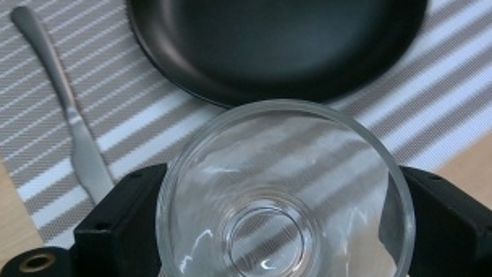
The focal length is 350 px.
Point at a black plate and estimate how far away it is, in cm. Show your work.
Position in the image: (277, 33)
Edge pixels: (141, 45), (408, 45)
Size in pixels = 408 − 141 = 267 px
Physical size ≈ 17.6 cm
Depth = focal length × physical size / size in pixels = 350 × 17.6 / 267 = 23.1 cm
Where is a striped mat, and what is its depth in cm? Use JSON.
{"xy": [471, 73], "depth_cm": 24.4}
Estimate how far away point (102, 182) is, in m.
0.24
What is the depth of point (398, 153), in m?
0.23
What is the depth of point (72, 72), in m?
0.26
